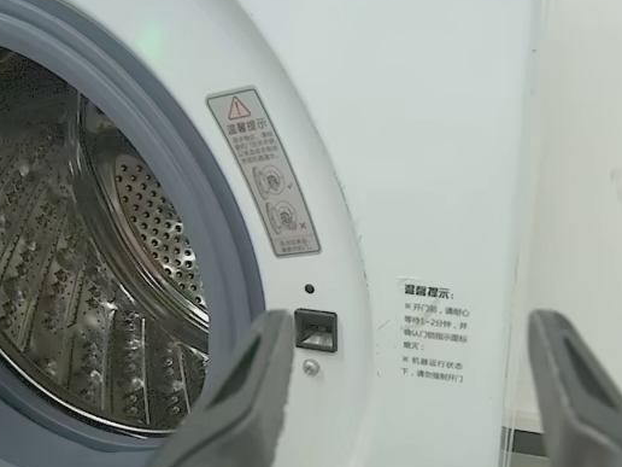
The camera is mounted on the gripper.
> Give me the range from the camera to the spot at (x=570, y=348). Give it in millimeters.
92 millimeters.
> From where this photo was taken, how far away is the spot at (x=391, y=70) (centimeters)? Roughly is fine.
24 centimeters.
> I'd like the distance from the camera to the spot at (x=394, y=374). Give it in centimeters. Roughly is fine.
28 centimeters.
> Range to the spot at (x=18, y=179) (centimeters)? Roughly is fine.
75 centimeters.
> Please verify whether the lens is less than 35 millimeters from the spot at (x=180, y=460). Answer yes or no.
No.
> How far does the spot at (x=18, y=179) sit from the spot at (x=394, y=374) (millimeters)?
614 millimeters.
